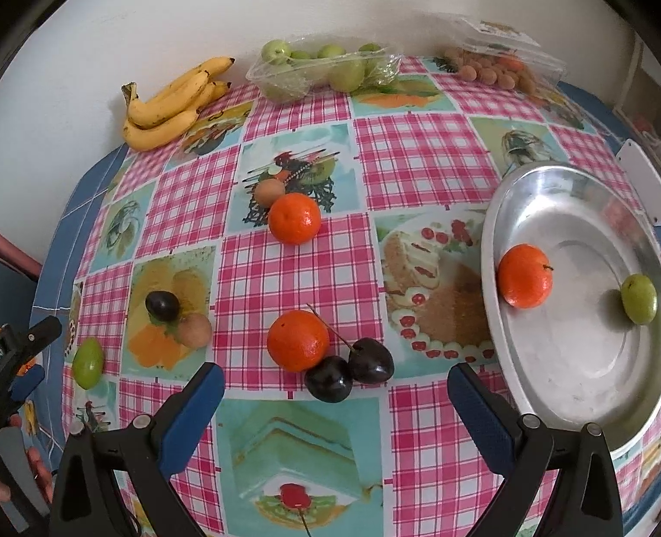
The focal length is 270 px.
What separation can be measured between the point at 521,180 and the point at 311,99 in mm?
255

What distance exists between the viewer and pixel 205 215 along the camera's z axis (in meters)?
0.232

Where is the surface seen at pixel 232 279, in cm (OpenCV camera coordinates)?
(-7.7, 0.8, 19.7)

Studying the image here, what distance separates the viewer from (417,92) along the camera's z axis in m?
0.256

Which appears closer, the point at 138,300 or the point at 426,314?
the point at 426,314

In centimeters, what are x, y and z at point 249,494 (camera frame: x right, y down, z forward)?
(-5.7, 15.2, 12.5)

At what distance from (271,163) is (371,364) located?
0.672 ft

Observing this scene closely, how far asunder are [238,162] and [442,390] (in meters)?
0.274

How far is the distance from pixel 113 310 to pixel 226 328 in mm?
164

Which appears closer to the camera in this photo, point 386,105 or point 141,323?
point 141,323

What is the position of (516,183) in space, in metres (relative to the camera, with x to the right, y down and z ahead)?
(0.133, -0.064, 0.150)

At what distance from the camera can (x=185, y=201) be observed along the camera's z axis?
24.9 cm

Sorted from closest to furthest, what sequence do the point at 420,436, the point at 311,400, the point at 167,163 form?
the point at 420,436 → the point at 311,400 → the point at 167,163

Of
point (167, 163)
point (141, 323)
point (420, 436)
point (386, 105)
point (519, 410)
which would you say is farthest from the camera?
point (167, 163)

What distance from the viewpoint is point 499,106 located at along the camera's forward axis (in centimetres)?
22.7

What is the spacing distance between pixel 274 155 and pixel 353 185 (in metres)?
0.094

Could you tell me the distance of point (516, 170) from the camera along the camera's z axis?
0.152m

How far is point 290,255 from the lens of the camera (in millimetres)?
195

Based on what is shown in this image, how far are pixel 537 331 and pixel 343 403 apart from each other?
0.140 metres

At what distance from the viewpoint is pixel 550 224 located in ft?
0.529

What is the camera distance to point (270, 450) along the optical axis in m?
0.138

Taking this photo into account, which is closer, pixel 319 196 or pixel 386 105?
pixel 319 196

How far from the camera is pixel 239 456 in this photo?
13.9cm
